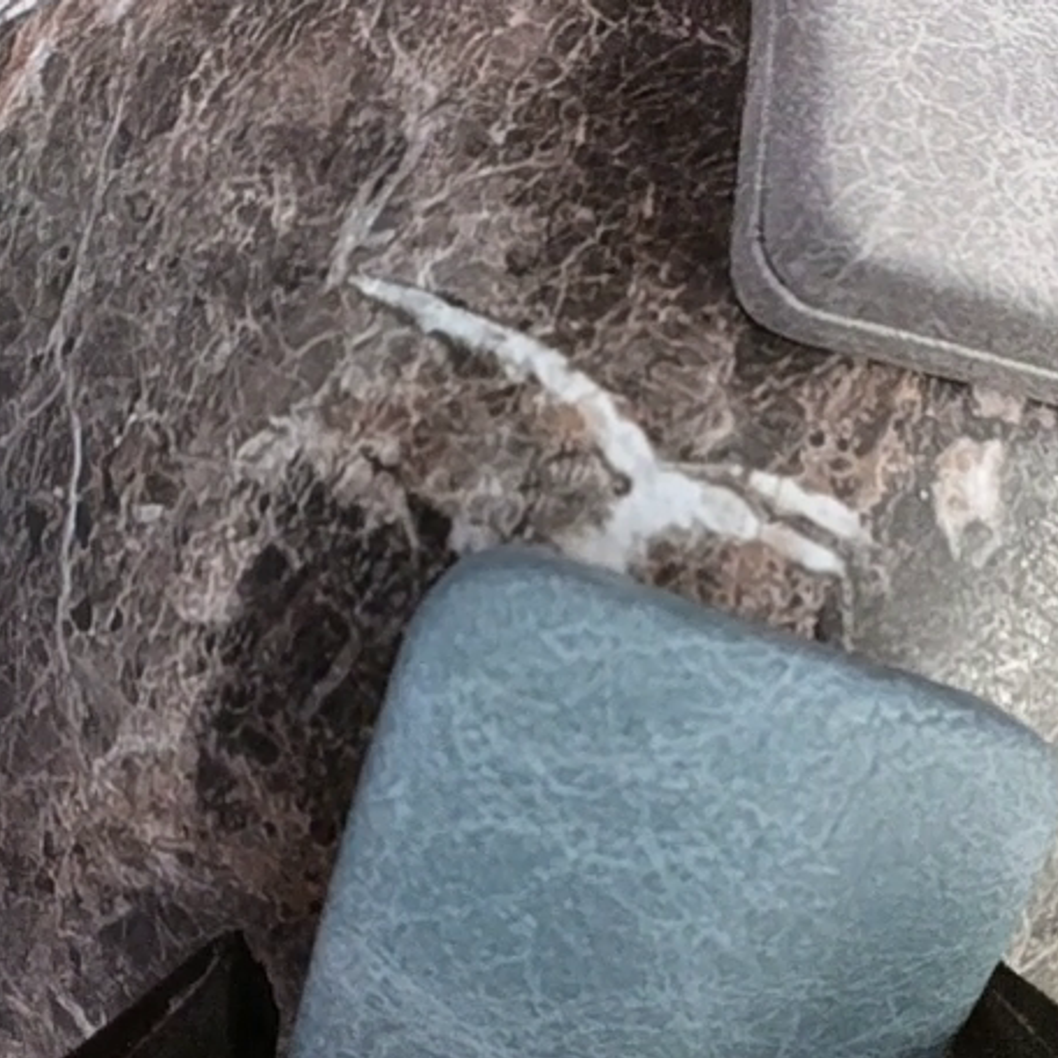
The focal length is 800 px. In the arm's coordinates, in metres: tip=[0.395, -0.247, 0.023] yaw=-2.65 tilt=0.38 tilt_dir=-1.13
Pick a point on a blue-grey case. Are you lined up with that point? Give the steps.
Blue-grey case: at (657, 859)
Going straight down, the gripper lands at: (585, 955)
Error right in the image ≈ 0.005 m
Error up in the image ≈ 0.030 m
Image right, in the arm's axes = (cos(yaw), sin(yaw)) = (cos(-2.65), sin(-2.65)) = (-0.882, -0.472)
Image up, in the arm's axes = (-sin(yaw), cos(yaw)) = (0.472, -0.882)
Move = error right × image right + error up × image up = 0.005 × (-0.882, -0.472) + 0.030 × (0.472, -0.882) = (0.010, -0.029) m
Target = tip + move = (0.395, -0.247) + (0.010, -0.029) = (0.405, -0.276) m
Length of the move = √(0.010² + (-0.029)²) = 0.031 m
Lined up (within 0.02 m)? 0.031 ≥ 0.02, so no
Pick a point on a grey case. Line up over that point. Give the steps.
Grey case: at (1028, 186)
Going straight down, the gripper lands at: (585, 955)
Error right in the image ≈ 0.041 m
Error up in the image ≈ 0.088 m
Image right, in the arm's axes = (cos(yaw), sin(yaw)) = (cos(-2.65), sin(-2.65)) = (-0.882, -0.472)
Image up, in the arm's axes = (-sin(yaw), cos(yaw)) = (0.472, -0.882)
Move = error right × image right + error up × image up = 0.041 × (-0.882, -0.472) + 0.088 × (0.472, -0.882) = (0.005, -0.097) m
Target = tip + move = (0.395, -0.247) + (0.005, -0.097) = (0.400, -0.344) m
Length of the move = √(0.005² + (-0.097)²) = 0.097 m
Already lined up (within 0.02 m)? 0.097 ≥ 0.02, so no
